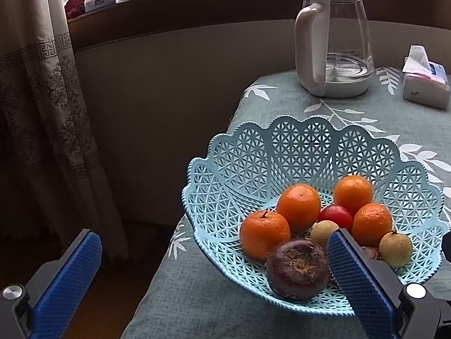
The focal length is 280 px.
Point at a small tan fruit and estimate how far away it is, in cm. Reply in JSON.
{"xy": [394, 249], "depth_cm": 16.2}
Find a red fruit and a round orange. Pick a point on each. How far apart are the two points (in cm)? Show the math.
Red fruit: at (335, 213), depth: about 21.2 cm
Round orange: at (264, 230), depth: about 19.6 cm
Gap in the image plane: about 6.4 cm
Depth gap = 21.2 - 19.6 = 1.6 cm
Distance = sqrt(gap in the image plane^2 + depth gap^2) = sqrt(6.4^2 + 1.6^2) = 6.6 cm
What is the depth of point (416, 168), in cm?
21.4
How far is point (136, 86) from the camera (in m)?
0.83
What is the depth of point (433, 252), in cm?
14.6
